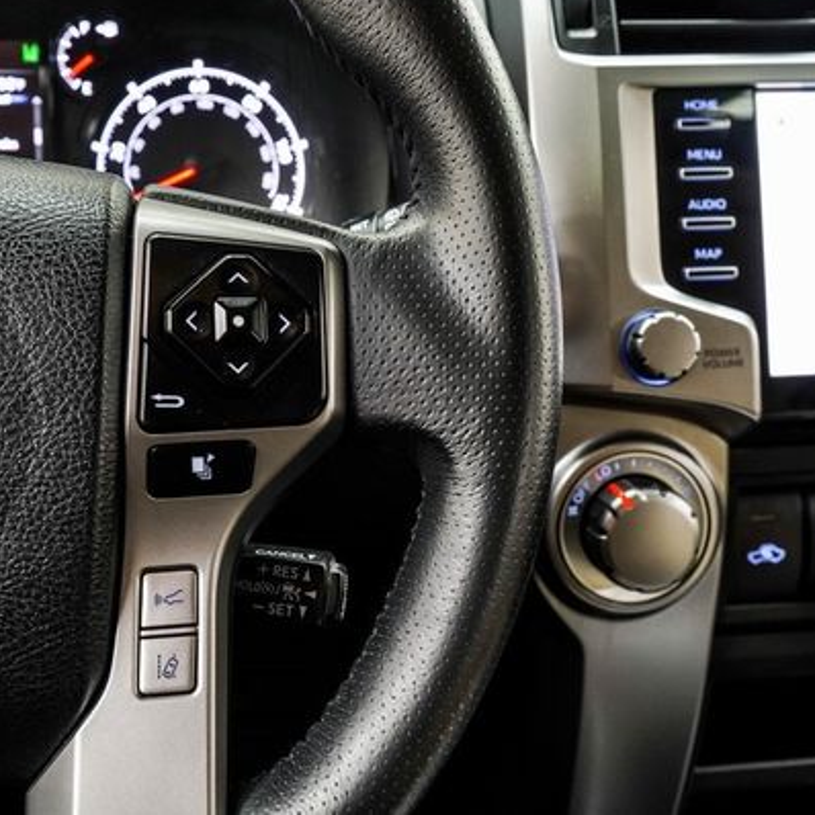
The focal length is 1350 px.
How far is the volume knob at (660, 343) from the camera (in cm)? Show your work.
Opposite edges: (619, 348), (702, 348)
Real span ≈ 2.8 cm
Apparent span = 702 - 619 = 83 px
Depth = focal length · real span / apparent span = 1350 · 2.8 / 83 = 45.5 cm
